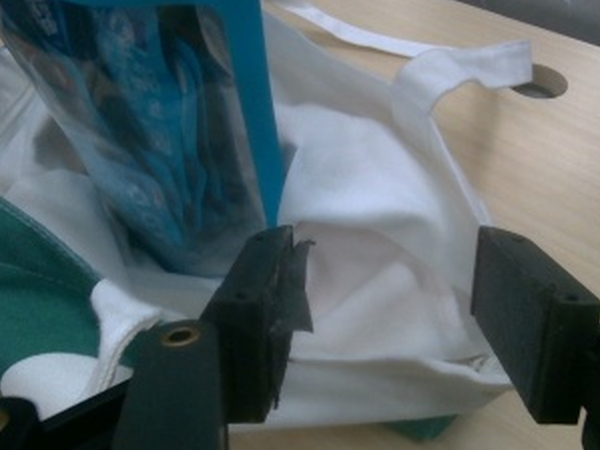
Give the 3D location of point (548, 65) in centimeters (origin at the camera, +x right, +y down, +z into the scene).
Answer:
(20.2, -13.0, 33.5)

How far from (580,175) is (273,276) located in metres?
0.258

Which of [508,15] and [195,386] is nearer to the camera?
[195,386]

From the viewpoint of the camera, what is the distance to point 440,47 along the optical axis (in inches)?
14.22

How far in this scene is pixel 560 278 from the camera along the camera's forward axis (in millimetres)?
73

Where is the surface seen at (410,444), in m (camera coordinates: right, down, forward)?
(0.046, 0.092, 0.178)

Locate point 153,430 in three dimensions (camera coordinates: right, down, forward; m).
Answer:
(-0.017, 0.024, 0.053)

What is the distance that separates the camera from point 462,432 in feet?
0.585

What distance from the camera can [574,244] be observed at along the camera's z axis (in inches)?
9.03

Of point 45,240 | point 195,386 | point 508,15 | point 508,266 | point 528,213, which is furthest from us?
point 508,15

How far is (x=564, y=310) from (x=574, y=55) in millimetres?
368

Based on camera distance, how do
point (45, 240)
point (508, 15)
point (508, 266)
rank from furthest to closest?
1. point (508, 15)
2. point (45, 240)
3. point (508, 266)

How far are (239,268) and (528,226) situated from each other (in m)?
0.211

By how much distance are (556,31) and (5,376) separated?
2016 mm

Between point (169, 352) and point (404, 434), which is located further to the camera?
point (404, 434)

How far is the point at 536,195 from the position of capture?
0.831ft

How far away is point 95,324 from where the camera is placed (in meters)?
0.169

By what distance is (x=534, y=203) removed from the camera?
250 millimetres

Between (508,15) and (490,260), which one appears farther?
(508,15)

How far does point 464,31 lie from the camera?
14.71 inches

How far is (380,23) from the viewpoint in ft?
1.280

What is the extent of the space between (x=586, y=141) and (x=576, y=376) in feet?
0.891

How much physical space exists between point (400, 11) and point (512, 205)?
0.244 meters
